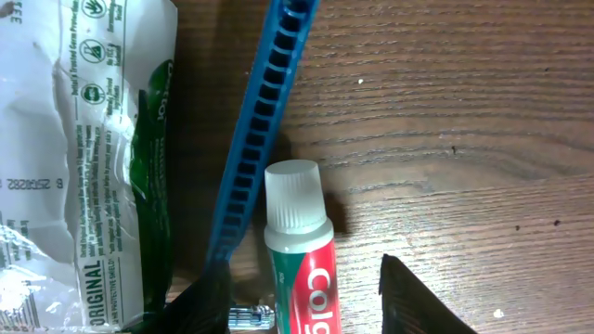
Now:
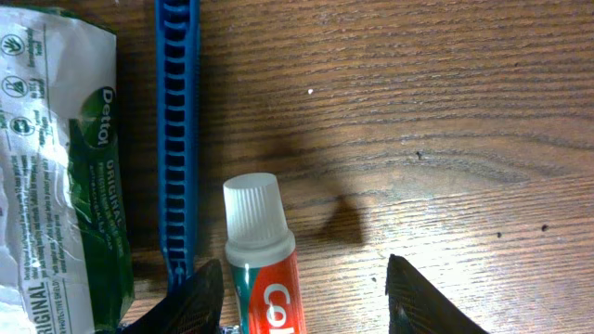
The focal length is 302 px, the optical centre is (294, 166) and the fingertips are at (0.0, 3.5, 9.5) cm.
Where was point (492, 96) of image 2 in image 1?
[523, 97]
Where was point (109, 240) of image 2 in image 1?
[161, 220]
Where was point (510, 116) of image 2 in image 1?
[537, 117]
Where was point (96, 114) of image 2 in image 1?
[160, 87]
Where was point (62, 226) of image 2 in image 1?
[120, 203]
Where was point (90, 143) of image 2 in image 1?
[152, 117]
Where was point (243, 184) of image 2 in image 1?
[286, 170]
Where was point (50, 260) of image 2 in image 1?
[107, 237]
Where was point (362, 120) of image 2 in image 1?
[406, 112]
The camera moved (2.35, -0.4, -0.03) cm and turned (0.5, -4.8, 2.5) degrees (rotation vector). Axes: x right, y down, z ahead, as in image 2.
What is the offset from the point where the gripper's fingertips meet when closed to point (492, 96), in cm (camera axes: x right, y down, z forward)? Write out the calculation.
Same point in image 1: (523, 97)
Lens distortion: small
Corrected for the turn = (523, 97) rotated by (-0.5, 4.8, -2.5) degrees = (562, 84)
Shift in x = 562 - 492 = 70 px
Pixels from centre = 562 - 294 = 268 px
Depth = (focal length × move right - pixels from centre × move ahead) / shift = (302 × 2.35 - 268 × (-0.03)) / 70 = (709.7 - (-8.04)) / 70 = 717.74 / 70 = 10.3 cm
Right of the camera = (x - centre x) × depth / focal length = (492 - 294) × 10.3 / 302 = 6.8 cm
Down from the camera = (y - centre y) × depth / focal length = (96 - 166) × 10.3 / 302 = -2.4 cm
Offset = (right, down, depth) - fingertips = (6.8, -2.4, 10.3) - (0.0, 3.5, 9.5) = (6.8, -5.9, 0.8) cm
Between the fingers? no
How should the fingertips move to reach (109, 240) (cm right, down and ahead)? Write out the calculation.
Same point in image 1: (161, 220)
Lens distortion: small
Corrected for the turn = (161, 220) rotated by (-0.5, 4.8, -2.5) degrees = (192, 226)
Shift in x = 192 - 109 = 83 px
Pixels from centre = 192 - 294 = -102 px
Depth = (focal length × move right - pixels from centre × move ahead) / shift = (302 × 2.35 - (-102) × (-0.03)) / 83 = (709.7 - 3.06) / 83 = 706.64 / 83 = 8.5 cm
Right of the camera = (x - centre x) × depth / focal length = (109 - 294) × 8.5 / 302 = -5.2 cm
Down from the camera = (y - centre y) × depth / focal length = (240 - 166) × 8.5 / 302 = 2.1 cm
Offset = (right, down, depth) - fingertips = (-5.2, 2.1, 8.5) - (0.0, 3.5, 9.5) = (-5.2, -1.4, -1.0) cm
Between the fingers? no
